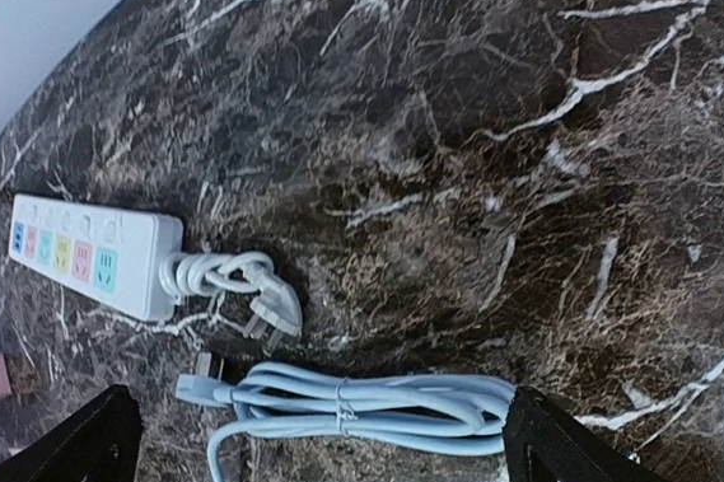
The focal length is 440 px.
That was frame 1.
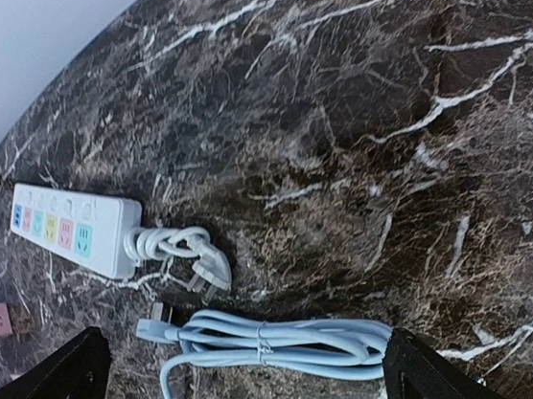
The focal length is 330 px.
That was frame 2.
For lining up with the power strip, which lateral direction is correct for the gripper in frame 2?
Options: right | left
left
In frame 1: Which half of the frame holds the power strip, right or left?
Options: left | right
left
